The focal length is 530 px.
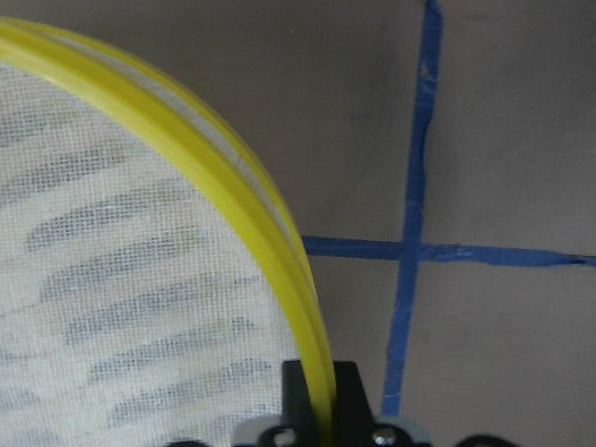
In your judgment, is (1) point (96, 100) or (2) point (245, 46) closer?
(1) point (96, 100)

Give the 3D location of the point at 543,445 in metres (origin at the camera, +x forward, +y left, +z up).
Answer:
(0.309, -0.140, -0.127)

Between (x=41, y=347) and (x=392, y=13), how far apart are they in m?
0.209

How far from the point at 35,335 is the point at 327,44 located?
0.591ft

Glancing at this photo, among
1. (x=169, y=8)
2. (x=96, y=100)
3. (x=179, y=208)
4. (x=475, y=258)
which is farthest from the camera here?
(x=475, y=258)

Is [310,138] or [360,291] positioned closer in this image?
[310,138]

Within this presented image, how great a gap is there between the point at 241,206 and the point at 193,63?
0.154 meters

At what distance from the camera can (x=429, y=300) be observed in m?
0.287

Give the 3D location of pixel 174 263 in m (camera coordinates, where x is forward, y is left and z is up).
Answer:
(0.158, 0.037, -0.012)

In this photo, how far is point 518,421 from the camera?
1.001 ft

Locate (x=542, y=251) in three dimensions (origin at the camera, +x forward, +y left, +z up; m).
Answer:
(0.281, -0.128, -0.015)

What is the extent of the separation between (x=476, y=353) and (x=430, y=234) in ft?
0.240

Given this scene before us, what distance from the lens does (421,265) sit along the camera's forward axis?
0.282 metres

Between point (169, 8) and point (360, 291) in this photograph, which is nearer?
point (169, 8)

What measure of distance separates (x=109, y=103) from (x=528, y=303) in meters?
0.249

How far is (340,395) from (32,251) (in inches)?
3.96

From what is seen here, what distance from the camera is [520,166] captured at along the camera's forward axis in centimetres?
27.1

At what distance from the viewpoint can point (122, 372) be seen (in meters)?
0.168

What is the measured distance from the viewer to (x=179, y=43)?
251 millimetres

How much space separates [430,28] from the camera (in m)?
0.254

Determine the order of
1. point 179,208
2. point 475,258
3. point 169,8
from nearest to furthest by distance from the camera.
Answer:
point 179,208
point 169,8
point 475,258

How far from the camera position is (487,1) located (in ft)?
0.828

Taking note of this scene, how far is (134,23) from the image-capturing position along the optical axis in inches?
9.75
